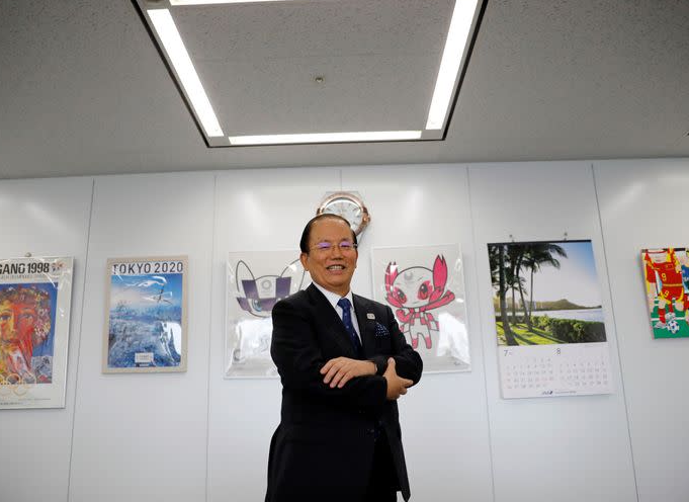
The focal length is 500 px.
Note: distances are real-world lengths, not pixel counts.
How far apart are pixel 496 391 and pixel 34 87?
350 cm

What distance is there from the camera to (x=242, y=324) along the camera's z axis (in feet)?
11.9

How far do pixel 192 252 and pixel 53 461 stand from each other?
1.76 m

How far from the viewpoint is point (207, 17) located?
2319 millimetres

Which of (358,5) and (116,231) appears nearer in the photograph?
(358,5)

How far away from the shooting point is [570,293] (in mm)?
3714

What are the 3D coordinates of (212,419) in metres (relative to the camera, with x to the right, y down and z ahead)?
(-0.94, 1.20, 3.49)

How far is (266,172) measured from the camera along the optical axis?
156 inches

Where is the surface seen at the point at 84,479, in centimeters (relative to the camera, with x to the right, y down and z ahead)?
(-182, 159, 342)

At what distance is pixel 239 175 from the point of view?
396 centimetres

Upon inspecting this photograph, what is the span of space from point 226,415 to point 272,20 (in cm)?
258

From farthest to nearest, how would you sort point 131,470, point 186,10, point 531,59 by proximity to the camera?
1. point 131,470
2. point 531,59
3. point 186,10

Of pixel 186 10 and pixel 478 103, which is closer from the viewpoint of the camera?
pixel 186 10

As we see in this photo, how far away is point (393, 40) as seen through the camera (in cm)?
252

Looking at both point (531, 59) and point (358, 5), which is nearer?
point (358, 5)

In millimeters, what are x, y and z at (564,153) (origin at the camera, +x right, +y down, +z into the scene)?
(1703, -756, 3873)

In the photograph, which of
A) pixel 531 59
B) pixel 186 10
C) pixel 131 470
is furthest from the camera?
pixel 131 470

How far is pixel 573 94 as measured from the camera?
3043 millimetres

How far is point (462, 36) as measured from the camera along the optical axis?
8.24 feet

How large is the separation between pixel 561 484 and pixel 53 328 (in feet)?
12.5

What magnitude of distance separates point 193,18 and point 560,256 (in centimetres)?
298

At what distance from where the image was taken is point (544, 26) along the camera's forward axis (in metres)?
2.45

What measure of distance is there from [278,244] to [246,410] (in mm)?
1239
